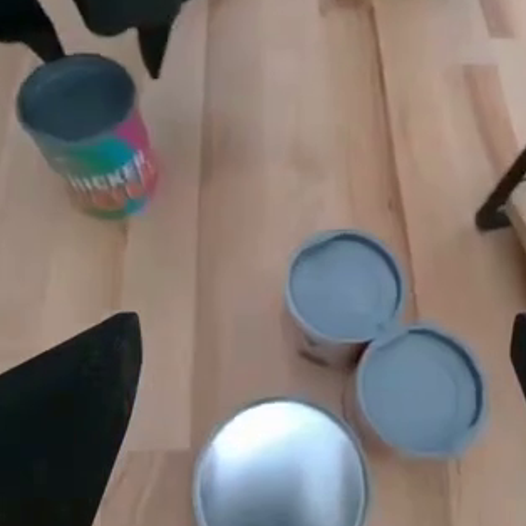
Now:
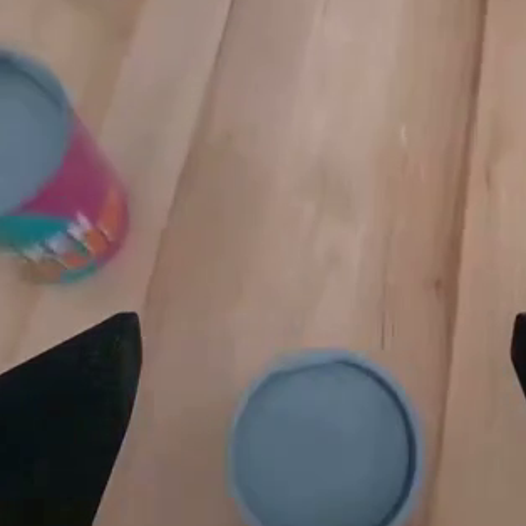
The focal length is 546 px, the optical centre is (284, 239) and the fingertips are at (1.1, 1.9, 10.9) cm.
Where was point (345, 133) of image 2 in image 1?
[305, 126]
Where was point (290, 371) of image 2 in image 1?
[312, 247]
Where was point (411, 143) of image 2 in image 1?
[350, 125]
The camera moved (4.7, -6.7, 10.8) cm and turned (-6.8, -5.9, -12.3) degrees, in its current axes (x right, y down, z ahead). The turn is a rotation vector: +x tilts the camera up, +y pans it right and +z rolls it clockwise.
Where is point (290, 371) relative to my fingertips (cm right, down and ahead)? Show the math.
In image 1: (312, 247)
Lens distortion: small
Without the rotation = (312, 247) rotated by (6.8, 5.9, 12.3) degrees = (373, 194)
Parallax in y = 194 − 371 = -177 px
Pixels from centre = 194 − 239 = -45 px
Depth = (focal length × move down − pixels from centre × move ahead) / parallax = (546 × (-6.7) − (-45) × 10.8) / (-177) = (-3658.2 − (-486)) / (-177) = -3172.2 / (-177) = 17.9 cm
Right of the camera = (x − centre x) × depth / focal length = (290 − 284) × 17.9 / 546 = 0.2 cm
Down from the camera = (y − centre y) × depth / focal length = (371 − 239) × 17.9 / 546 = 4.3 cm
From the fingertips = (right, down, depth) − fingertips = (0.2, 4.3, 17.9) − (1.1, 1.9, 10.9) = (-0.9, 2.4, 7.0) cm
Would the fingertips close on that exact spot? no
